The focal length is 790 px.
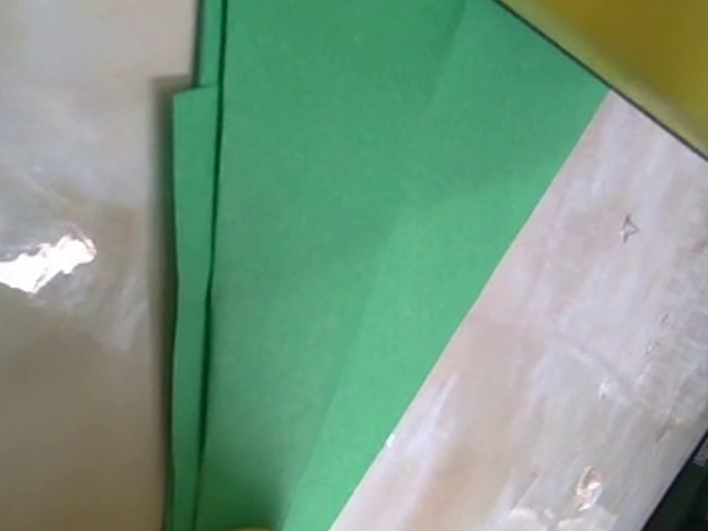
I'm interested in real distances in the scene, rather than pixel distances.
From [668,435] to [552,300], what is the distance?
0.219 metres

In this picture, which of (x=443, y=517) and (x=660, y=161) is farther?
(x=660, y=161)

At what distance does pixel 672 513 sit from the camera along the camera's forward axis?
15.61 inches

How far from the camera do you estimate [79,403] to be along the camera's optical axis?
6.3 cm

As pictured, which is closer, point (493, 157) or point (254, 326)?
point (254, 326)

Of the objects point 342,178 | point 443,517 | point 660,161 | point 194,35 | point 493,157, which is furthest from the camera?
point 660,161

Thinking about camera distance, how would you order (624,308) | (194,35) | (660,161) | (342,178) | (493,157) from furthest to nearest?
1. (624,308)
2. (660,161)
3. (493,157)
4. (342,178)
5. (194,35)

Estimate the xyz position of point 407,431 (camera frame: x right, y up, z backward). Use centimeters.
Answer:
(0.8, -2.5, -12.2)

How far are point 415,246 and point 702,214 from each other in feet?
0.557

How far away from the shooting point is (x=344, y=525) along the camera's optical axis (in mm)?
115

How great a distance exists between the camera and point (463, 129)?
10.0 centimetres

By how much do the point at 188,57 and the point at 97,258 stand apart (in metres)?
0.017

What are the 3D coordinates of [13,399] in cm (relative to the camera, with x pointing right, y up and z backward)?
(-2.6, -1.0, -5.8)

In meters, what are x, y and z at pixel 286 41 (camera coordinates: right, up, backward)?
(-0.006, 0.019, -0.069)

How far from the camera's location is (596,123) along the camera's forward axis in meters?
0.142

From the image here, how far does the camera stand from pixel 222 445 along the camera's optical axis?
0.081 meters

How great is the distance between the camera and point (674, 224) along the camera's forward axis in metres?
0.219

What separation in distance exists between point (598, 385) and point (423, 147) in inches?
5.38

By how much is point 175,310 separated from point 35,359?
14mm

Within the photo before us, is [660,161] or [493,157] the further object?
[660,161]

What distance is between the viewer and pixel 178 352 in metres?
0.071

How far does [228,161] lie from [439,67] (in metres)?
0.033

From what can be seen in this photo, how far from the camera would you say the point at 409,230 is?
98 mm
